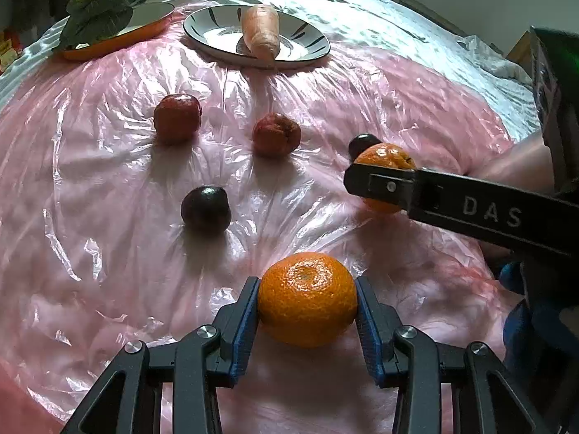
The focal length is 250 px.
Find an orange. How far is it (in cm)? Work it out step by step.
Pixel: (307, 294)
Opposite edges: (257, 299), (357, 299)
Size in pixels = 357 - 257 = 100 px
Actual size ≈ 4.3 cm
Depth = focal length * actual size / size in pixels = 250 * 4.3 / 100 = 10.8 cm
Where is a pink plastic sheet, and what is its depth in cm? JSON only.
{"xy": [100, 218], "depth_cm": 11.0}
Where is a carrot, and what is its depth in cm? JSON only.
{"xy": [261, 18], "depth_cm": 22.1}
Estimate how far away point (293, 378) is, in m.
0.110
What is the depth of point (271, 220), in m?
0.153
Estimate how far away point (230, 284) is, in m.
0.124
